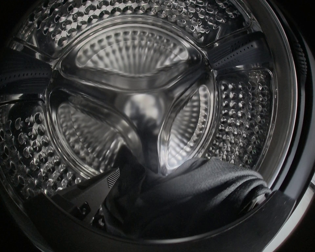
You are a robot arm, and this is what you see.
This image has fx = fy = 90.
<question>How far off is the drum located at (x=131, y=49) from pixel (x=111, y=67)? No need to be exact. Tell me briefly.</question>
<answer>Around 57mm, point to point.</answer>
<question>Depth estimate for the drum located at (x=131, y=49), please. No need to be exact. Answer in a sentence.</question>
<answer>It's roughly 135mm from the lens.</answer>
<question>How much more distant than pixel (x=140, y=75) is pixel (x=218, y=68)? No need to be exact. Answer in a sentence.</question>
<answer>Pixel (x=218, y=68) is 25mm farther back.</answer>
